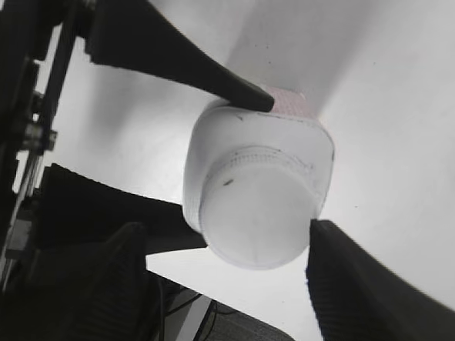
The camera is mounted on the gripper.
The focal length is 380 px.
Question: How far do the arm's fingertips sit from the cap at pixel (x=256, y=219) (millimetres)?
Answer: 14

